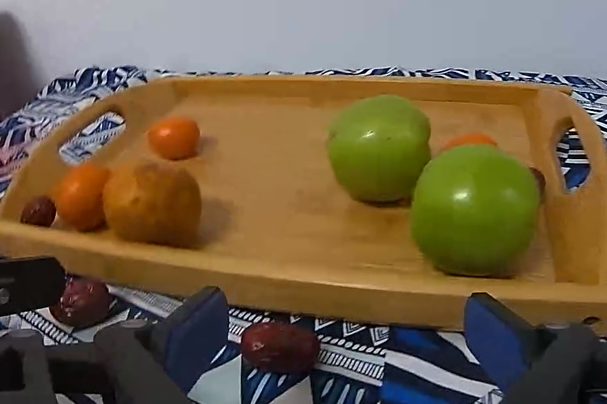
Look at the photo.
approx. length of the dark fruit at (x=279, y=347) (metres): 0.030
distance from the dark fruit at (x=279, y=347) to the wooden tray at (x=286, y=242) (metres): 0.080
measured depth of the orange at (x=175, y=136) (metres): 0.339
